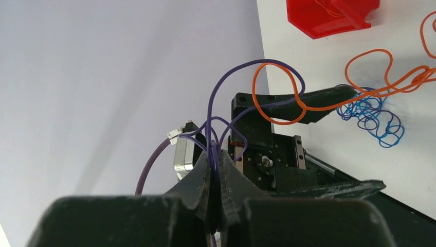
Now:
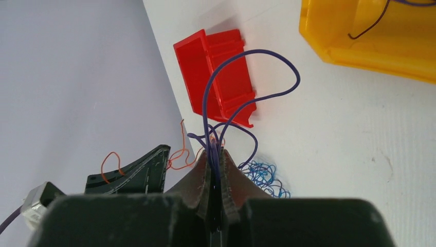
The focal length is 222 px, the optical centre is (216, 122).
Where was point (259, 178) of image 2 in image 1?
[357, 113]
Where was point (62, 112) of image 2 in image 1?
[154, 35]
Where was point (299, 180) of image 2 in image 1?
[430, 103]
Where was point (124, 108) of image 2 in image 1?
[208, 41]
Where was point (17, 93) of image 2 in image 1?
[122, 11]
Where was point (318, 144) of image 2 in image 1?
out of view
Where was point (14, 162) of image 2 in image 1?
[112, 74]
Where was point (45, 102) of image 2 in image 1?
[142, 22]
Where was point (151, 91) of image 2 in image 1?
[237, 27]
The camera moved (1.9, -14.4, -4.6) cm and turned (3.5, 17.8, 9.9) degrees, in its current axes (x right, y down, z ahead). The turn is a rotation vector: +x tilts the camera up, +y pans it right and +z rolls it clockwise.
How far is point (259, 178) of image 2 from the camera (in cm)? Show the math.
Same point in image 1: (357, 113)
Lens distortion: small
With the camera's turn undone = (357, 113) rotated by (-3.5, -17.8, -9.9) degrees = (272, 111)
Parallax in y = 111 - 178 = -67 px
Pixels from centre = 111 - 122 = -11 px
Depth = (focal length * move down - pixels from centre * move ahead) / parallax = (222 * (-14.4) - (-11) * (-4.6)) / (-67) = (-3196.8 - 50.6) / (-67) = -3247.4 / (-67) = 48.5 cm
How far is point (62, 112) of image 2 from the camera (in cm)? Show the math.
Same point in image 1: (154, 35)
Lens distortion: small
With the camera's turn undone = (154, 35) rotated by (-3.5, -17.8, -9.9) degrees = (56, 58)
Parallax in y = 58 - 112 = -54 px
Pixels from centre = 58 - 122 = -64 px
Depth = (focal length * move down - pixels from centre * move ahead) / parallax = (222 * (-14.4) - (-64) * (-4.6)) / (-54) = (-3196.8 - 294.4) / (-54) = -3491.2 / (-54) = 64.7 cm
